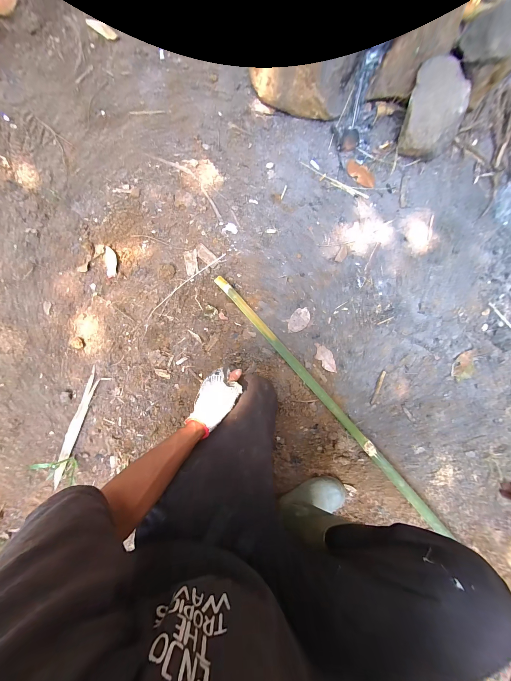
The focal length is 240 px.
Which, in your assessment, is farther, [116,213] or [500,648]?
[116,213]

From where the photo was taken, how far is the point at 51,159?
0.691 meters

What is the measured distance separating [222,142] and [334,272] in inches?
20.31

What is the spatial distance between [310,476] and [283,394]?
0.242m

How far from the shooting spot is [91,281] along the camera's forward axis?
0.674m

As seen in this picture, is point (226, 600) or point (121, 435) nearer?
point (226, 600)

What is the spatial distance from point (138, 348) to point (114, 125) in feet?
2.159

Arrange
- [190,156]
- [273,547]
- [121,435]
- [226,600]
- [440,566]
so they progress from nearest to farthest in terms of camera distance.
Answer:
1. [226,600]
2. [440,566]
3. [273,547]
4. [121,435]
5. [190,156]

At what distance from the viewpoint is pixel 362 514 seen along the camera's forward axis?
2.211 feet

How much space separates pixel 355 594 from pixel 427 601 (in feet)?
0.259

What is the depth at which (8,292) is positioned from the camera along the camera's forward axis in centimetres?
65.1

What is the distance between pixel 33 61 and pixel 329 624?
1443 mm

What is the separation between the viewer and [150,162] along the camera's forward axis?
27.27 inches

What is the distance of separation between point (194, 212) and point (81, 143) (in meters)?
0.386

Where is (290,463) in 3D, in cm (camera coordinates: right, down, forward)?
(10.0, 34.9, 68.8)

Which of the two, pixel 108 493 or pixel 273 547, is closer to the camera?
pixel 108 493

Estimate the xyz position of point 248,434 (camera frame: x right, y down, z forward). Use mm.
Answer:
(-14, 183, 469)

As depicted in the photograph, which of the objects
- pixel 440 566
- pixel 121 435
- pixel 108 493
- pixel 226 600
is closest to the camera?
pixel 226 600

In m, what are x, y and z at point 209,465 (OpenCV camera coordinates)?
(-0.078, 0.214, 0.414)

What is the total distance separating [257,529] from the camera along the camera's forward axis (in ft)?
1.206

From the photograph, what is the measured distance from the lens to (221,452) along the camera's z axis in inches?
17.09

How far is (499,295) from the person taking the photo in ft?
2.491

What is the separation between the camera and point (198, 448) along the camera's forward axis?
1.413ft
